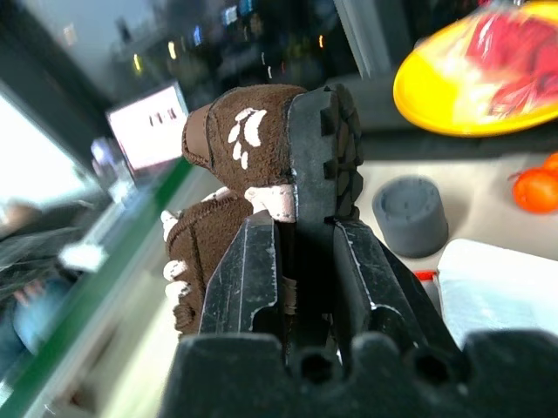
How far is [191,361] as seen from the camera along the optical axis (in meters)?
0.052

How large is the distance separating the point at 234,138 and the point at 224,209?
3.0cm

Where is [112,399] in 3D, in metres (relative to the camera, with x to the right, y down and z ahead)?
(-0.188, 0.223, 0.397)

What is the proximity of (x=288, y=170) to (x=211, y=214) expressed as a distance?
4.5 cm

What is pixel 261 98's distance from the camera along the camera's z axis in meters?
0.107

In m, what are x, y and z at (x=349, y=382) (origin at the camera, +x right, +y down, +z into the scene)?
(0.011, 0.026, 0.052)

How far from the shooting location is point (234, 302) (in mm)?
63

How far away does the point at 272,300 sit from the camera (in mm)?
62

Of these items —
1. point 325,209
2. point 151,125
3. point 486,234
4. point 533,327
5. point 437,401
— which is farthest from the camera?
point 151,125

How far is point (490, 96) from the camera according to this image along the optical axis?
30.3 centimetres

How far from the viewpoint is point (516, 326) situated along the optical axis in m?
0.226

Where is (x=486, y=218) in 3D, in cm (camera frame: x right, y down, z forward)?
(20.4, 1.0, 33.1)

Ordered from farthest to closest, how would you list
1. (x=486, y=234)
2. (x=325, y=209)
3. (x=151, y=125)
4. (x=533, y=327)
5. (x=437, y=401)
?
(x=151, y=125), (x=486, y=234), (x=533, y=327), (x=325, y=209), (x=437, y=401)

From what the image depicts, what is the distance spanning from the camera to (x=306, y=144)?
3.65 inches

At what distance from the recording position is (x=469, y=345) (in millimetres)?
55

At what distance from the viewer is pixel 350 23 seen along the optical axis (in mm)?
653

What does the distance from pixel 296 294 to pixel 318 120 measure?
0.047 m

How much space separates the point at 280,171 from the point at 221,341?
0.054m

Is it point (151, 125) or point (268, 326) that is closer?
point (268, 326)

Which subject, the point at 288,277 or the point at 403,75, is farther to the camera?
the point at 403,75

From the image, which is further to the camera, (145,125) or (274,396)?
(145,125)

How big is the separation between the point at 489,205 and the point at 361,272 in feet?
1.088

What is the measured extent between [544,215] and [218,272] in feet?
1.127
